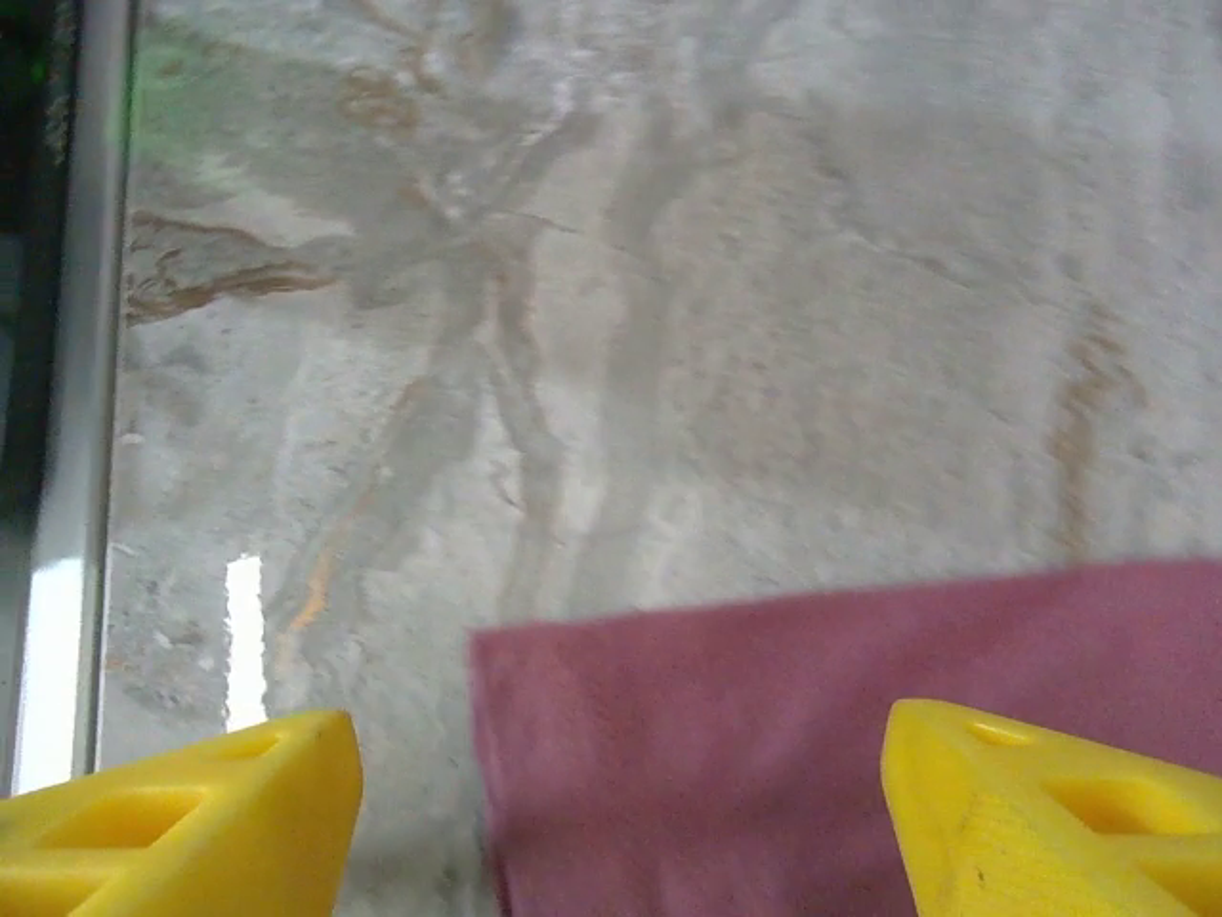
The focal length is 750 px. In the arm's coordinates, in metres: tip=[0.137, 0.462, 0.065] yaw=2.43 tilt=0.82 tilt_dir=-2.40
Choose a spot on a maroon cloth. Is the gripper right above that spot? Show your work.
Maroon cloth: pixel (680, 759)
Spot straight below the gripper: (592, 745)
Error right in the picture: about 0.015 m
Error up in the picture: about -0.003 m
Picture right, in the arm's axes = (cos(yaw), sin(yaw)) = (cos(2.43), sin(2.43)) = (-0.757, 0.653)
Picture up, in the arm's axes = (-sin(yaw), cos(yaw)) = (-0.653, -0.757)
Move = error right * picture right + error up * picture up = 0.015 * (-0.757, 0.653) + (-0.003) * (-0.653, -0.757) = (-0.009, 0.012) m
New position = tip + move = (0.137, 0.462) + (-0.009, 0.012) = (0.128, 0.474) m
Length of the move = sqrt((-0.009)^2 + 0.012^2) = 0.015 m
Lined up (within 0.02 m)? 0.015 < 0.02, so yes
